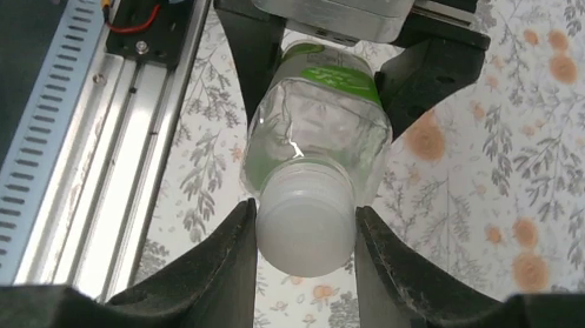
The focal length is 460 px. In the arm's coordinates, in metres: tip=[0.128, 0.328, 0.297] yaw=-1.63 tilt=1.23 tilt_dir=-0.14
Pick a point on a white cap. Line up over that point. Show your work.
White cap: at (304, 211)
Going straight down, the gripper lands at: (308, 215)
Gap right in the image ≈ -0.003 m
Gap up in the image ≈ -0.001 m
Image right, in the arm's axes = (cos(yaw), sin(yaw)) = (cos(-1.63), sin(-1.63)) = (-0.059, -0.998)
Image up, in the arm's axes = (-sin(yaw), cos(yaw)) = (0.998, -0.059)
Move = gap right × image right + gap up × image up = -0.003 × (-0.059, -0.998) + (-0.001) × (0.998, -0.059) = (-0.001, 0.003) m
Target = tip + move = (0.128, 0.328) + (-0.001, 0.003) = (0.127, 0.331) m
Length of the move = √((-0.001)² + 0.003²) = 0.003 m
Lined up to begin with (within 0.02 m)? 0.003 < 0.02, so yes
